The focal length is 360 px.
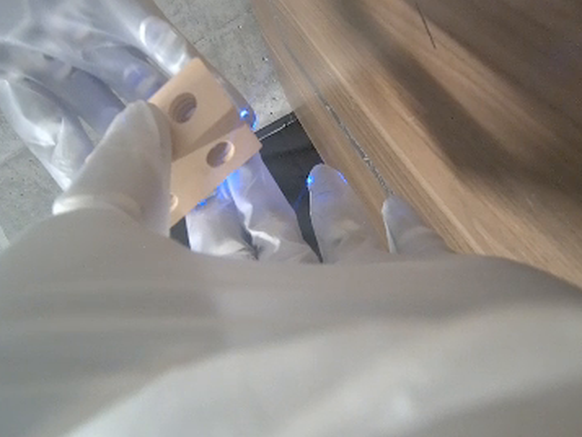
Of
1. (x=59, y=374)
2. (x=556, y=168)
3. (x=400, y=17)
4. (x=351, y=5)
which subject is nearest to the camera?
(x=59, y=374)

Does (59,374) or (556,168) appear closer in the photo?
(59,374)

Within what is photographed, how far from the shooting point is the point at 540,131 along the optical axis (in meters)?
0.134

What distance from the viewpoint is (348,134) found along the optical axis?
0.428 meters

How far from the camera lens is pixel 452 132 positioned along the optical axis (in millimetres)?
195

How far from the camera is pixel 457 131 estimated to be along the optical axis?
19.0 cm

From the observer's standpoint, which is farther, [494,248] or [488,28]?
[494,248]

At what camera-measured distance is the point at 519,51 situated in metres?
0.127

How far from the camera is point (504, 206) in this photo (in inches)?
7.02

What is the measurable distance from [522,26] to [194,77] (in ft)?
0.364

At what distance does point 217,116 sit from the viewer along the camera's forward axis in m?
0.134

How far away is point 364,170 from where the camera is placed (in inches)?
16.79

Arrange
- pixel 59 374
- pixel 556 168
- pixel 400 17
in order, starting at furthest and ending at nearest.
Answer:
pixel 400 17 > pixel 556 168 > pixel 59 374

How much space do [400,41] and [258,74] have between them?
65.1 cm

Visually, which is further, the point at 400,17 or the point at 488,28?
the point at 400,17

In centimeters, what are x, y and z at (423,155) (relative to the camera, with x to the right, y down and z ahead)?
(8.7, -3.8, 24.5)

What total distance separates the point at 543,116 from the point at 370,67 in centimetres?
15.4

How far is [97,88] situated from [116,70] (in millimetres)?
14

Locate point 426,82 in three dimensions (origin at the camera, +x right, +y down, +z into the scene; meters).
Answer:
(0.072, -0.066, 0.198)

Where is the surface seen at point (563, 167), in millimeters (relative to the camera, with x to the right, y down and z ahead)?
(95, -16, 131)

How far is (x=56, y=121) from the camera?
0.187 meters

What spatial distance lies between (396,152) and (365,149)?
8.7 centimetres
